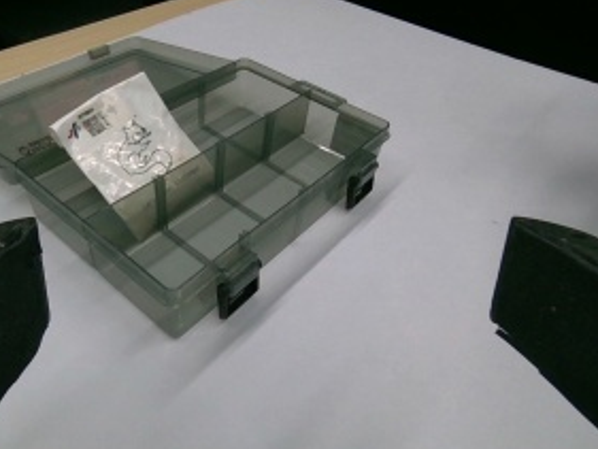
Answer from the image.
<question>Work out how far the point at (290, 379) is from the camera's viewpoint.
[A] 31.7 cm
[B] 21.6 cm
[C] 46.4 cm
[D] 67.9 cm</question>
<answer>B</answer>
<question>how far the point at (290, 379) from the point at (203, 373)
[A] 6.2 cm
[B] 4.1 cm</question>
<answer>B</answer>
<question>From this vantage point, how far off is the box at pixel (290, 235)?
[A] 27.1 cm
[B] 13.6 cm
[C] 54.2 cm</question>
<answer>A</answer>
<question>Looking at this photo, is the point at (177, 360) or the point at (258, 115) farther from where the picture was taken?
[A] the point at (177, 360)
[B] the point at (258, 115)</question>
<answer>B</answer>
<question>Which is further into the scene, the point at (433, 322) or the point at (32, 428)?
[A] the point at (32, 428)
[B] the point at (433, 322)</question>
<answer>B</answer>
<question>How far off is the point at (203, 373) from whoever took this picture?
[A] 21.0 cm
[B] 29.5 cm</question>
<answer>A</answer>
